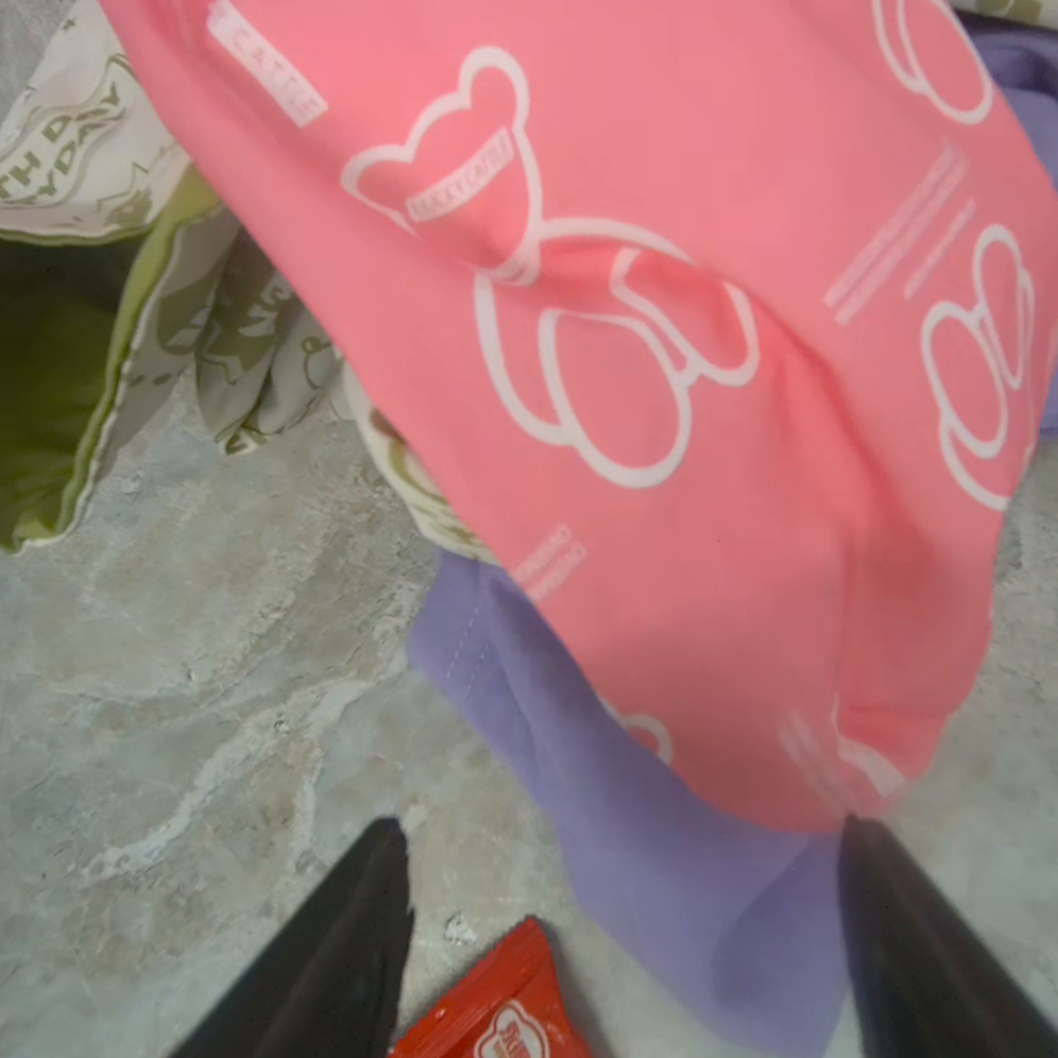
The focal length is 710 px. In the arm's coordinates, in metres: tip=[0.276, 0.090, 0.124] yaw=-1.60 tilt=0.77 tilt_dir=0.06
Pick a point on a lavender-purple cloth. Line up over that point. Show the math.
Lavender-purple cloth: at (685, 874)
Going straight down, the gripper lands at: (642, 787)
Error right in the picture: about 0.009 m
Error up in the picture: about -0.017 m
Picture right, in the arm's axes = (cos(yaw), sin(yaw)) = (cos(-1.60), sin(-1.60)) = (-0.029, -1.000)
Picture up, in the arm's axes = (-sin(yaw), cos(yaw)) = (1.000, -0.029)
Move = error right * picture right + error up * picture up = 0.009 * (-0.029, -1.000) + (-0.017) * (1.000, -0.029) = (-0.017, -0.009) m
Target = tip + move = (0.276, 0.090) + (-0.017, -0.009) = (0.259, 0.081) m
Distance to move = sqrt((-0.017)^2 + (-0.009)^2) = 0.019 m
Lined up already (within 0.02 m)? 0.019 < 0.02, so yes
